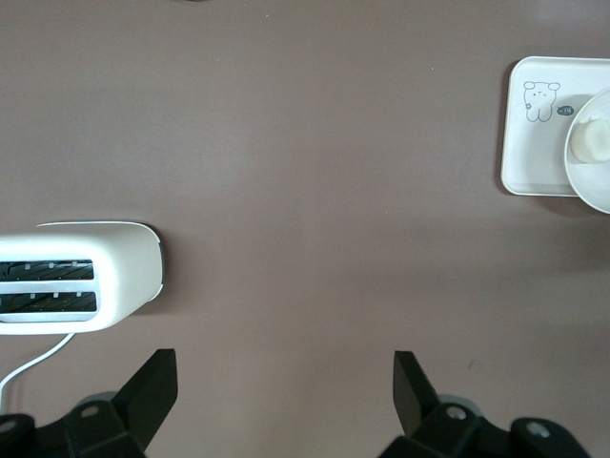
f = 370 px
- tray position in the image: (x=534, y=143)
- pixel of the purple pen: not in this picture
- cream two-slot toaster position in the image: (x=76, y=286)
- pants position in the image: no pants in this image
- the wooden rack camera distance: not found
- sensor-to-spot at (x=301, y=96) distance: 59.4 cm
